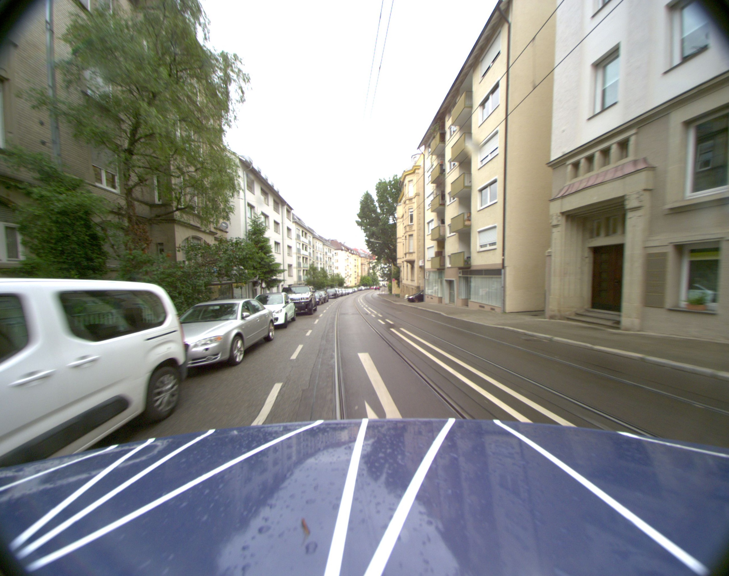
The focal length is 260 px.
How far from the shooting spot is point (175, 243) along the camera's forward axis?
13.3 meters

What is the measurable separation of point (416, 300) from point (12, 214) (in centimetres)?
2734

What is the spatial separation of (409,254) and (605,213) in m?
24.4

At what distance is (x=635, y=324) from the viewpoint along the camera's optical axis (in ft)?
25.0

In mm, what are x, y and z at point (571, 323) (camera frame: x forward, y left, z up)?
(9849, -7918, -1233)

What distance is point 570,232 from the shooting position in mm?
9870

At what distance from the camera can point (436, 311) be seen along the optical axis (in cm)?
1655

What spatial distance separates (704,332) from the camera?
20.5 ft

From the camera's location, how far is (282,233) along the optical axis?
124ft

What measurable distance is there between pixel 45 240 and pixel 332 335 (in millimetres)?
9865

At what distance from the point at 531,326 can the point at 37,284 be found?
16649 millimetres

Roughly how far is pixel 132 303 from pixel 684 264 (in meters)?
11.9

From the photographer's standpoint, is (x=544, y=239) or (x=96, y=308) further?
(x=544, y=239)

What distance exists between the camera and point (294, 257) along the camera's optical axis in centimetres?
4253

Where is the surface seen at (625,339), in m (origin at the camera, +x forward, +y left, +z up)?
(7.22, -7.32, -1.38)

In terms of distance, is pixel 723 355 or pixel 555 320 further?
pixel 555 320

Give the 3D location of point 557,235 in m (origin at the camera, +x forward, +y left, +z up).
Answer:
(10.12, -7.55, 2.18)

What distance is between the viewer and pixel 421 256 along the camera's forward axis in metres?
31.4

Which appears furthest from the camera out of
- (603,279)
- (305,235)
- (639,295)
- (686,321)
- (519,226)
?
(305,235)

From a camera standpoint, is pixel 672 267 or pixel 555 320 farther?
pixel 555 320

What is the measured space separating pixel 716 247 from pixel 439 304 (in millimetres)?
16476

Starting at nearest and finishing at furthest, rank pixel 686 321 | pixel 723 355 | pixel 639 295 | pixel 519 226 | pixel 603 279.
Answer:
pixel 723 355, pixel 686 321, pixel 639 295, pixel 603 279, pixel 519 226

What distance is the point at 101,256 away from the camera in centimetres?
1039
